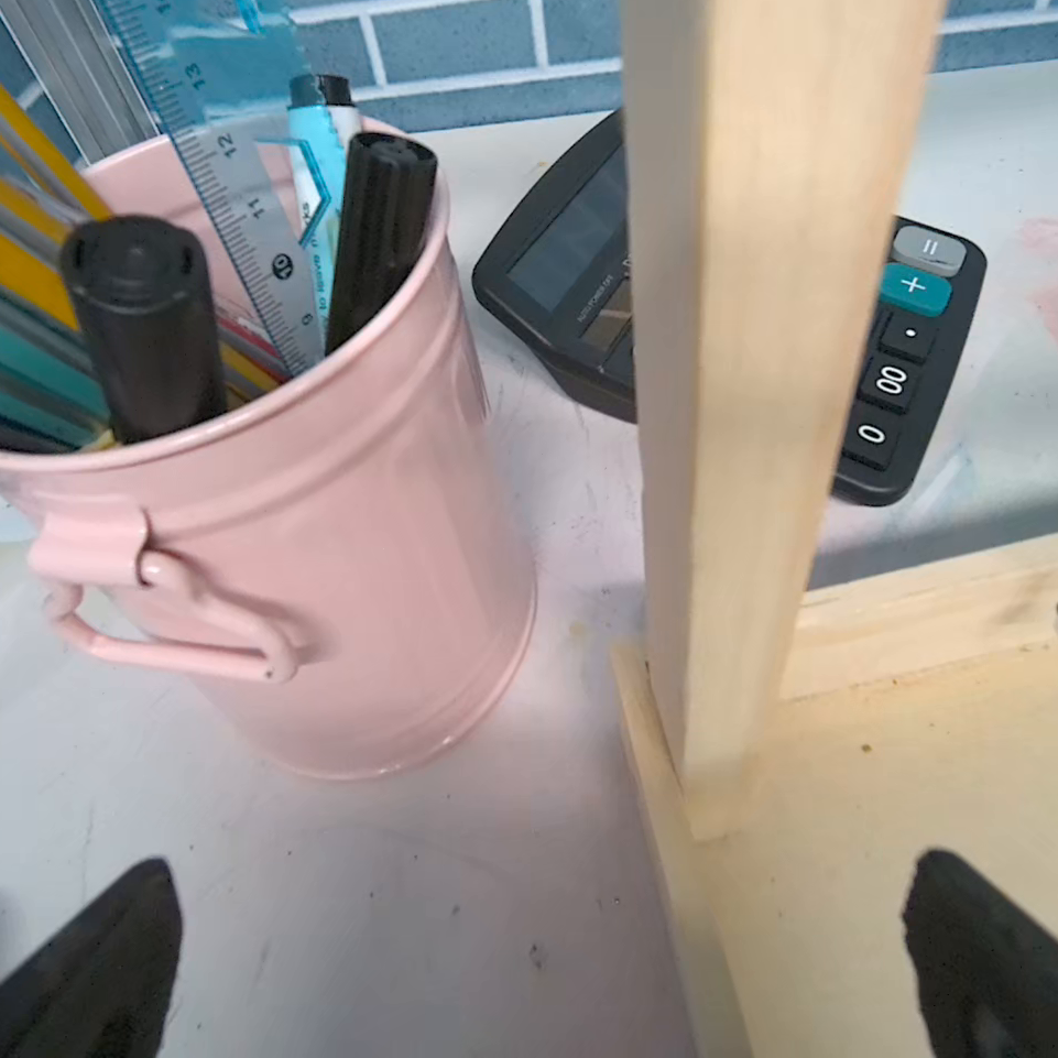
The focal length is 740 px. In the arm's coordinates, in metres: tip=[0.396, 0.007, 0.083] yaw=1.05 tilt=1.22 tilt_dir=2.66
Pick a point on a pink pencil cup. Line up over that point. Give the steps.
Pink pencil cup: pixel (305, 546)
Where the gripper would land: (585, 980)
Offset right in the picture ≈ -0.040 m
Offset up in the picture ≈ 0.045 m
Picture right, in the arm's axes = (cos(yaw), sin(yaw)) = (cos(1.05), sin(1.05)) = (0.498, 0.867)
Picture up, in the arm's axes = (-sin(yaw), cos(yaw)) = (-0.867, 0.498)
Move = offset right · picture right + offset up · picture up = -0.040 · (0.498, 0.867) + 0.045 · (-0.867, 0.498) = (-0.059, -0.012) m
Goal = tip + move = (0.396, 0.007) + (-0.059, -0.012) = (0.337, -0.005) m
Length of the move = √((-0.059)² + (-0.012)²) = 0.060 m
Already lined up (within 0.02 m)? 0.060 ≥ 0.02, so no
